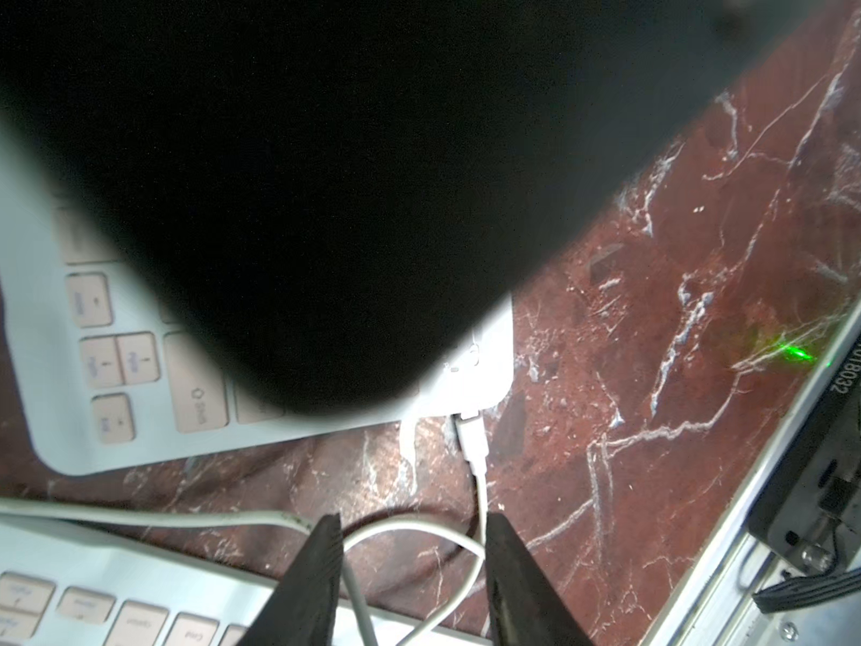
To move the keyboard near (7, 234) closer to the middle of the picture, which way would it have to go, left or right?
Answer: right
If I poke the keyboard near (7, 234) on its right side, will it slide toward the centre of the photo?
Answer: no
